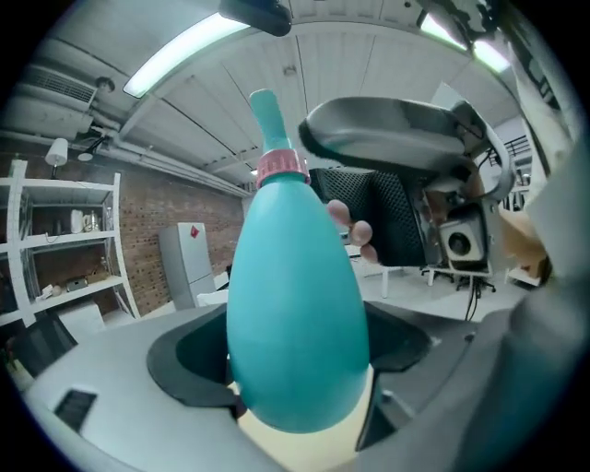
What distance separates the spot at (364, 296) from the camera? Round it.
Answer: 84 in
